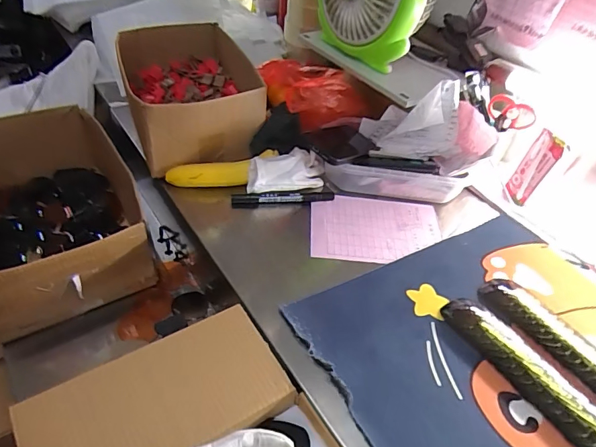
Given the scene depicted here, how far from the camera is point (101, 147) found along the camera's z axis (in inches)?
33.23

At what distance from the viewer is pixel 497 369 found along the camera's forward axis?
500 millimetres

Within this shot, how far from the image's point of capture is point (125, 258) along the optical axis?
2.080ft

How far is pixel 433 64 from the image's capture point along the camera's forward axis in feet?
2.632

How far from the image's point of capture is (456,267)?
2.051 ft

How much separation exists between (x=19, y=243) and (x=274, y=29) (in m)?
0.830

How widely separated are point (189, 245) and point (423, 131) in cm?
46.0

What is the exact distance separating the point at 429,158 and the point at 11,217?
76.4 centimetres

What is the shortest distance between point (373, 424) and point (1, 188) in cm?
82.0

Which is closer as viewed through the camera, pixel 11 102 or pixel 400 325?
pixel 400 325

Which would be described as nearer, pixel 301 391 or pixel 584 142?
pixel 301 391

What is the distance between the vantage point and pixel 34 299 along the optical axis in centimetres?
58.5

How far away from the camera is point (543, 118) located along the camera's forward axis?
71.7cm

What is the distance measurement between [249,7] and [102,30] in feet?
1.478

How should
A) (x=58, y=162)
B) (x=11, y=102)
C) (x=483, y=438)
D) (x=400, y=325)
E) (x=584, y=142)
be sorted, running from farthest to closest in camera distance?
(x=11, y=102), (x=58, y=162), (x=584, y=142), (x=400, y=325), (x=483, y=438)

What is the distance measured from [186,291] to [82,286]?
0.171 metres

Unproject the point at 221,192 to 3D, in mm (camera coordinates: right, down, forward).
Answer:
(-131, -51, 724)

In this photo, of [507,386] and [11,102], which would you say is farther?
[11,102]

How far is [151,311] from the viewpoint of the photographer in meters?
0.701

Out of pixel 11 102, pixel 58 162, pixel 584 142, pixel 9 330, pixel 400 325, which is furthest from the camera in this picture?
pixel 11 102

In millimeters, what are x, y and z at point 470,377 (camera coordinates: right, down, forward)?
(201, 180, 495)

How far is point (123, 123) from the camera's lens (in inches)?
35.52

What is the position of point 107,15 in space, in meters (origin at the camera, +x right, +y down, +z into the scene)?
(-0.477, -0.518, 1.077)
